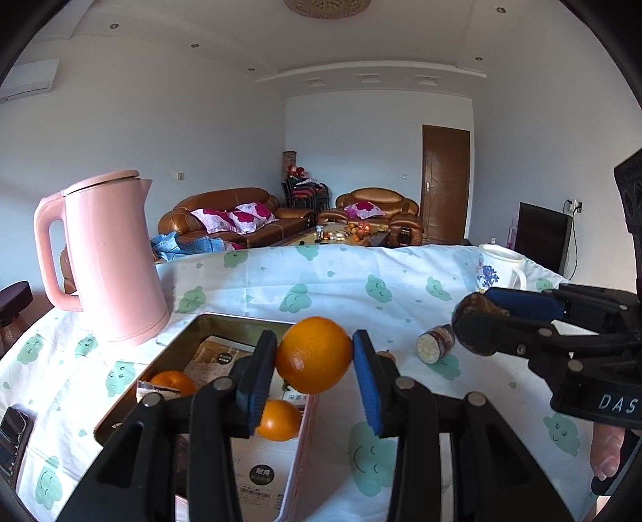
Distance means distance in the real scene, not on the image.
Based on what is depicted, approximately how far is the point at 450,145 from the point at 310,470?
4.621m

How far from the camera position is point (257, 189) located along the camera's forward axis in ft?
11.516

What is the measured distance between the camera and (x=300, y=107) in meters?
3.958

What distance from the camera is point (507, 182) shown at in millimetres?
2198

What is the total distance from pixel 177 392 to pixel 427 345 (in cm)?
25.0

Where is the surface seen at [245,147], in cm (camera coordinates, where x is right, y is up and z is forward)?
(-107.0, 196.7, 334.5)

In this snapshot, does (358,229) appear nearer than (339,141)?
Yes

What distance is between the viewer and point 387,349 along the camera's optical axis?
282 millimetres

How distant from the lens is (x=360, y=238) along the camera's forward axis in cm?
206.4

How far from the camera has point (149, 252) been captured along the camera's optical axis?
293 mm

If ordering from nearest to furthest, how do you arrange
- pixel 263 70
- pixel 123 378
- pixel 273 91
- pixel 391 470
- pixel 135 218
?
pixel 391 470, pixel 123 378, pixel 135 218, pixel 263 70, pixel 273 91

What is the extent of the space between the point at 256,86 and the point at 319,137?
1.537 m

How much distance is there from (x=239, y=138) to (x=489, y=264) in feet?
12.395

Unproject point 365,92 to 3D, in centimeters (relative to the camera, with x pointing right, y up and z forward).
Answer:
(93.2, 329.1, 348.4)

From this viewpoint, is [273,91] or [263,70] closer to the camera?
[263,70]

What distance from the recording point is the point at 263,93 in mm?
3357

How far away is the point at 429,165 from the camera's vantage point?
3599 mm
